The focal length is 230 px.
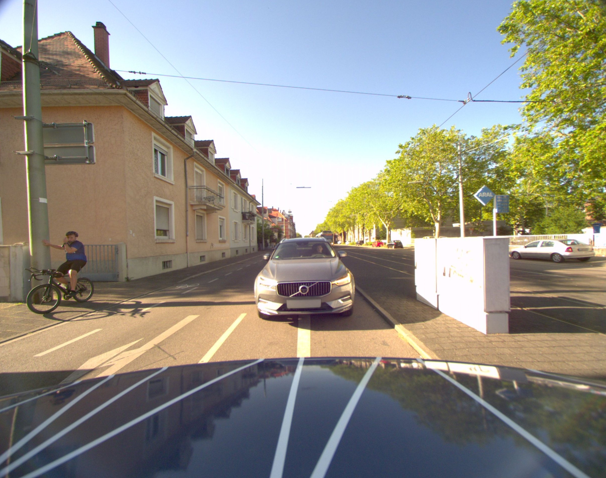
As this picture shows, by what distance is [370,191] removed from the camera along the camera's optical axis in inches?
1625

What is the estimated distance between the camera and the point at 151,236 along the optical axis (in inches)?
425

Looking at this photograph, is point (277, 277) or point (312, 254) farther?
point (312, 254)

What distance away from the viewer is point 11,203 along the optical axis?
9.21 m

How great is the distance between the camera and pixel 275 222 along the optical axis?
260 feet

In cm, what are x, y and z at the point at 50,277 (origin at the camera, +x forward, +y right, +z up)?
(533, -597, -91)

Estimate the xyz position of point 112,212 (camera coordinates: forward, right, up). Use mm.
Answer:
(9211, -7740, 1075)

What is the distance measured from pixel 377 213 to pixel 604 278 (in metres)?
38.6

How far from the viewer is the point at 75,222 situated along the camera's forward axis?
9203mm

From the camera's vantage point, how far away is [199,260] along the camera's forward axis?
615 inches

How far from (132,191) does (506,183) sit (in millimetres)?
33171

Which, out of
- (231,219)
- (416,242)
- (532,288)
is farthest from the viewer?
(416,242)

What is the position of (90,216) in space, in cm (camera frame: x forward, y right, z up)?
(920, -860, 92)

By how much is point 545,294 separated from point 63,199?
16588 millimetres

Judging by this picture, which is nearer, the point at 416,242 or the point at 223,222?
the point at 223,222

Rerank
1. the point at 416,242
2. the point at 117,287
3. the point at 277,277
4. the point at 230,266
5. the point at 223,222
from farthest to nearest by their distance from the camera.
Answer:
the point at 416,242 > the point at 223,222 > the point at 230,266 > the point at 117,287 > the point at 277,277

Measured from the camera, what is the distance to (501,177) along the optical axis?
24983 mm

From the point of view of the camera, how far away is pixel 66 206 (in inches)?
363

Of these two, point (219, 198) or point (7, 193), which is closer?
point (7, 193)

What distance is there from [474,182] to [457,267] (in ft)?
91.7

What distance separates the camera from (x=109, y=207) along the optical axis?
921 centimetres

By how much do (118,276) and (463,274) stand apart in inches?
442

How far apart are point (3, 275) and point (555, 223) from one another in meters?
35.3
